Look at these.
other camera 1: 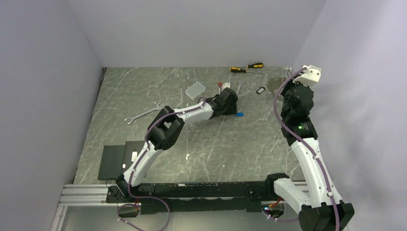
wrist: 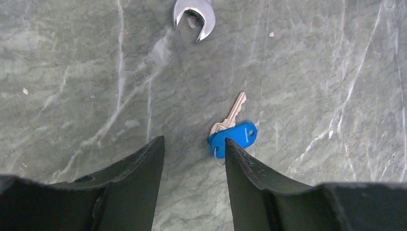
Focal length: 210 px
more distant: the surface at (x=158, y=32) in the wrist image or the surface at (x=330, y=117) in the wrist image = surface at (x=330, y=117) in the wrist image
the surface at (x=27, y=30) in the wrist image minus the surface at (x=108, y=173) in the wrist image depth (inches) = 1.4
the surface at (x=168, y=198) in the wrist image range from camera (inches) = 6.4
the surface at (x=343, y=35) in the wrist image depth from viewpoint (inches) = 8.8
